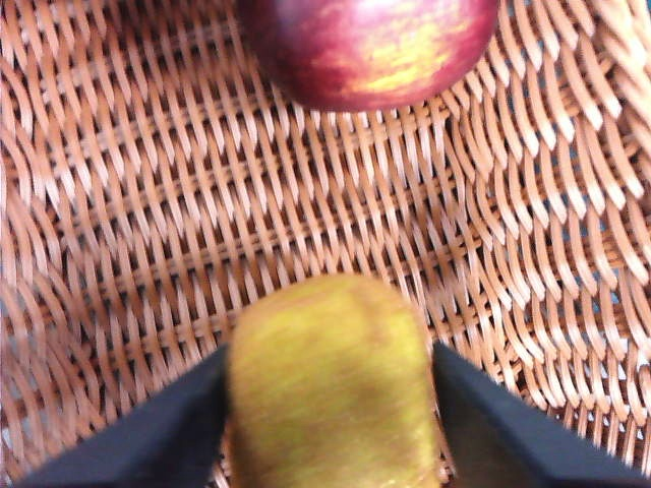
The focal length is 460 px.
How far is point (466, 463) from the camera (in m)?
0.097
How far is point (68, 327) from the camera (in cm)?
13.9
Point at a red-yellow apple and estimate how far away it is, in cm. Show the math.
Position in the image: (370, 46)
Endpoints: (256, 55), (480, 55)
Size in the image = 480 - 256 = 224 px
Actual size ≈ 5.6 cm
Distance = focal length × actual size / size in the image = 460 × 5.6 / 224 = 11.5 cm
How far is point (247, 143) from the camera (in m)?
0.149
